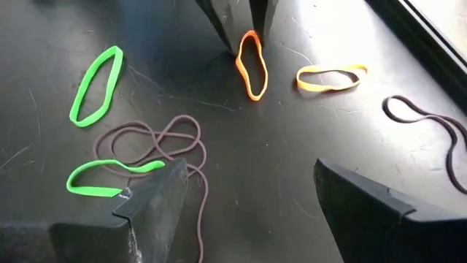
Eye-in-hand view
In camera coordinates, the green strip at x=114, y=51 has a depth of 22 centimeters.
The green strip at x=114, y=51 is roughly 3 centimeters across.
